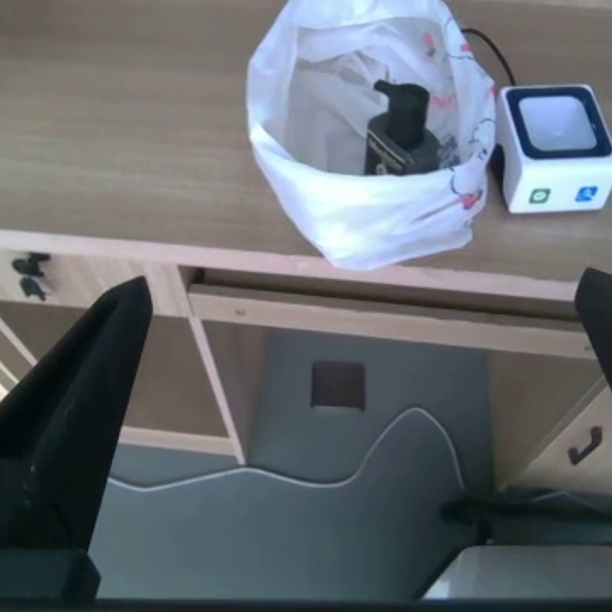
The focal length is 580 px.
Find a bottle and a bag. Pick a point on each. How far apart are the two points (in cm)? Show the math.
Bottle: pixel (402, 143), depth ≈ 44.9 cm
Bag: pixel (374, 221), depth ≈ 44.3 cm
Gap in the image plane ≈ 6.7 cm
Depth gap = 44.9 - 44.3 = 0.6 cm
Distance = sqrt(gap in the image plane^2 + depth gap^2) = sqrt(6.7^2 + 0.6^2) = 6.7 cm
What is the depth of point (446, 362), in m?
1.249
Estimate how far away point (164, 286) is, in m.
0.600
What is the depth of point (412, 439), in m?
1.151
